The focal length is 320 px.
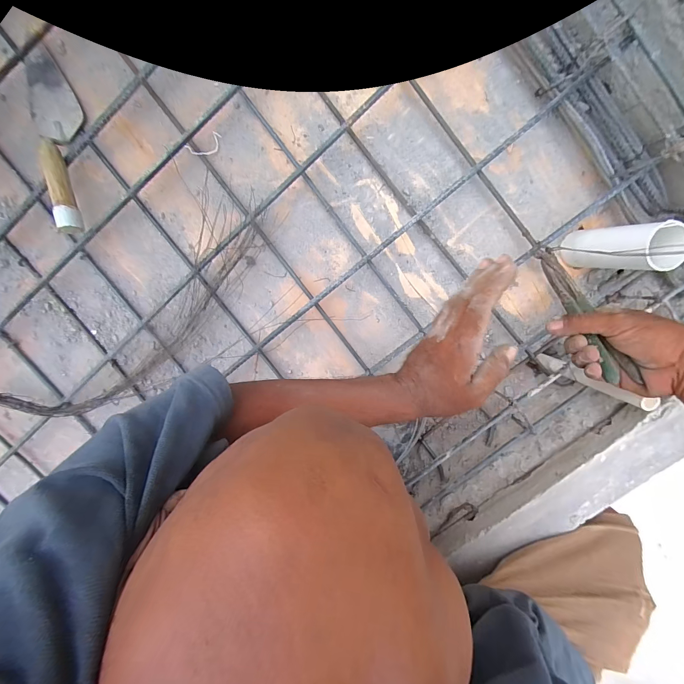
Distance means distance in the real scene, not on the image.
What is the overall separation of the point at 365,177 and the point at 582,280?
0.41 meters

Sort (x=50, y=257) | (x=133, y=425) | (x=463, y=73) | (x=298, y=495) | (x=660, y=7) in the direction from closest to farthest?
(x=298, y=495), (x=133, y=425), (x=660, y=7), (x=463, y=73), (x=50, y=257)

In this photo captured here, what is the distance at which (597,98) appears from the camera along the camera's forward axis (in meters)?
0.46

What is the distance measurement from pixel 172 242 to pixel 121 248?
0.09 m

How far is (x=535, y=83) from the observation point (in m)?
0.48

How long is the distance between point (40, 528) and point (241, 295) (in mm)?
423

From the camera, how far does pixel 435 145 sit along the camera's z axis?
0.50 m

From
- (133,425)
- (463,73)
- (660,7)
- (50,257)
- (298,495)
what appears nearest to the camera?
(298,495)

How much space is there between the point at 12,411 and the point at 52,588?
66.6 centimetres

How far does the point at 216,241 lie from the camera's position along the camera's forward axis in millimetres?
496

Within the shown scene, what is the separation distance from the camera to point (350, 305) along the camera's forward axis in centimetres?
54.7

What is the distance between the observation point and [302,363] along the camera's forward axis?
566mm

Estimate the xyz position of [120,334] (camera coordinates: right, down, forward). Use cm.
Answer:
(-39.1, -1.3, 56.1)

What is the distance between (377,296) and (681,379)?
0.38m

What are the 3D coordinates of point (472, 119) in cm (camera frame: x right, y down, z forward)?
(20.7, -35.1, 50.0)

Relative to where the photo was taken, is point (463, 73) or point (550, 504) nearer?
point (550, 504)

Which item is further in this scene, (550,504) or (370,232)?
(370,232)

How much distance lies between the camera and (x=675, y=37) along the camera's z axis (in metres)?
0.38

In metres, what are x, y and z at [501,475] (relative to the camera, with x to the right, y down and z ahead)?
(0.241, 0.201, 0.477)

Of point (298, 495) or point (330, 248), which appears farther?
point (330, 248)

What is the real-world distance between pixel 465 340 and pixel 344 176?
0.35m

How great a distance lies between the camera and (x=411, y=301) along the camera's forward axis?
54.3 centimetres

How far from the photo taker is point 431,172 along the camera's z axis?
50.9cm
